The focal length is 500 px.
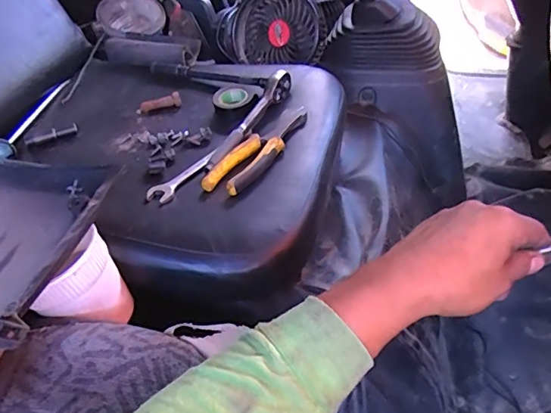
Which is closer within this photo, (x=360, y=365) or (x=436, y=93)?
(x=360, y=365)

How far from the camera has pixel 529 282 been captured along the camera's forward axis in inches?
31.69

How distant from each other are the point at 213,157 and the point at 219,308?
0.18 m

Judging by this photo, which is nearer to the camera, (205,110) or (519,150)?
(205,110)

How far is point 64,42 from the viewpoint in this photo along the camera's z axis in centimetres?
73.0

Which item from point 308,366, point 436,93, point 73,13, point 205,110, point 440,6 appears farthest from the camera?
point 440,6

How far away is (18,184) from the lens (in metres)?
0.52

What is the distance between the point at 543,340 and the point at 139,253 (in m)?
0.59

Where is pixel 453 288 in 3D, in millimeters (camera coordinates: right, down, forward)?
(119, 55, 332)

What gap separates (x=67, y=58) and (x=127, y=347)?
1.696 ft

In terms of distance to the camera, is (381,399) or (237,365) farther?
(381,399)

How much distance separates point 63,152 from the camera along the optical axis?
2.052ft

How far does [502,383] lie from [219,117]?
1.746ft

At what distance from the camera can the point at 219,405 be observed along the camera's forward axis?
0.30m

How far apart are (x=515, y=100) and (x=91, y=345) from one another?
1.08 m

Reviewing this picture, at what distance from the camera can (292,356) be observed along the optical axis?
1.029ft

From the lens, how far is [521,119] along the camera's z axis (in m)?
1.15

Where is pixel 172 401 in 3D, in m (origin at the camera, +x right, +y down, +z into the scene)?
(-0.064, 0.121, 0.307)

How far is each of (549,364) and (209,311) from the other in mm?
504

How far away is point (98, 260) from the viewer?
17.55 inches

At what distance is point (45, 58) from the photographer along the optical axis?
0.72 m

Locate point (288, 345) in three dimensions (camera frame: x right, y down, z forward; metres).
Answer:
(0.009, 0.089, 0.318)

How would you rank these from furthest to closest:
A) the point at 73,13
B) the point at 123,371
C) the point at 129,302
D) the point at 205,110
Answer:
1. the point at 73,13
2. the point at 205,110
3. the point at 129,302
4. the point at 123,371
